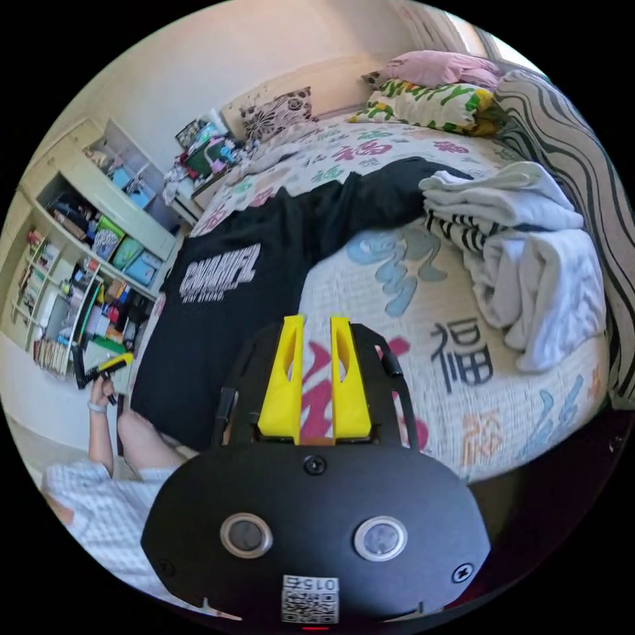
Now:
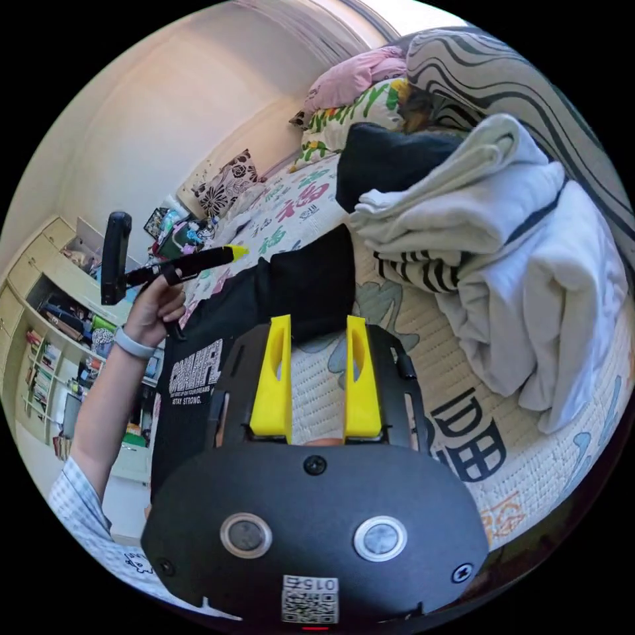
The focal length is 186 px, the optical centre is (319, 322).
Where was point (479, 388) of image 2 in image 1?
[480, 320]
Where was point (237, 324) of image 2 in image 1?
[283, 232]
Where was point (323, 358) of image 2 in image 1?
[371, 268]
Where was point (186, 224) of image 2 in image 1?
[223, 141]
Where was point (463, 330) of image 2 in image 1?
[479, 276]
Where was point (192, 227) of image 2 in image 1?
[227, 144]
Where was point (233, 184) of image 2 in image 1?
[285, 114]
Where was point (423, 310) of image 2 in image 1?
[452, 261]
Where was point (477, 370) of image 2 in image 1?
[481, 306]
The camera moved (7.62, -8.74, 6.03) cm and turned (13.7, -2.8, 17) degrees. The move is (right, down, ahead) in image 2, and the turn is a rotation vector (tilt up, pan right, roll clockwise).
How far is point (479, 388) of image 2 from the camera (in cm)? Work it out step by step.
In image 1: (480, 320)
Lens distortion: too large to triangulate
Estimated depth ~ 13.4 cm
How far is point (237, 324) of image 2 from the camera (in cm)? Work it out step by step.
In image 1: (283, 232)
Lens distortion: too large to triangulate
Estimated depth ~ 40.2 cm
